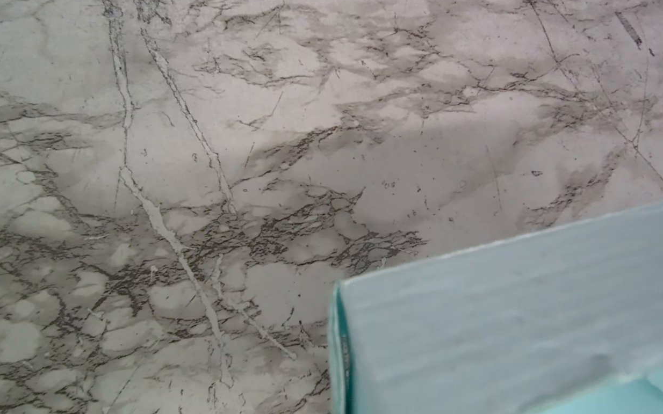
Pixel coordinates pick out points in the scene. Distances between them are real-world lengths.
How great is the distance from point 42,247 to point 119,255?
0.153 feet

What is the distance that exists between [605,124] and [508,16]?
0.130 meters

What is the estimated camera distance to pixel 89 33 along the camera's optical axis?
30.2cm

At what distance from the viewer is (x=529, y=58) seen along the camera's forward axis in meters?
0.329

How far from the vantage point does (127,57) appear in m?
0.295

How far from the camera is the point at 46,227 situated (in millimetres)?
239

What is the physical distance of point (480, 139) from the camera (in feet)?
0.954

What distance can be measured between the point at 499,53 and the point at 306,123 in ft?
0.624

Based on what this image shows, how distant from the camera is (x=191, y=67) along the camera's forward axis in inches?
11.67

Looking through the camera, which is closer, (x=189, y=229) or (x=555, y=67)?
(x=189, y=229)

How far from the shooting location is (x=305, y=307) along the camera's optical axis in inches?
9.04

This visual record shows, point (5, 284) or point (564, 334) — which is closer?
point (564, 334)

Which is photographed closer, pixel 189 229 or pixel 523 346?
pixel 523 346

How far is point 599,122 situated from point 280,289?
300mm

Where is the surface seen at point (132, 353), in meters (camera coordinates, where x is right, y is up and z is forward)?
(-0.117, -0.082, 0.214)

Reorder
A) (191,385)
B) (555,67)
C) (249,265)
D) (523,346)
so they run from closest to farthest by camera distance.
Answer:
(523,346) < (191,385) < (249,265) < (555,67)

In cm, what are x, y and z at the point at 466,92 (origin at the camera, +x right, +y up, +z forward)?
(11.6, 9.0, 30.8)

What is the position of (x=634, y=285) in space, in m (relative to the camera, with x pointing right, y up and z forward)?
(0.065, -0.016, 0.074)

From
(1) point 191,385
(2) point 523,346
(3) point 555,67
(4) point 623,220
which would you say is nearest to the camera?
(2) point 523,346

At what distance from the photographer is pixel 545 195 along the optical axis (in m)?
0.275

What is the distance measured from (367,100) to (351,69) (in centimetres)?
3.1

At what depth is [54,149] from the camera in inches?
10.27
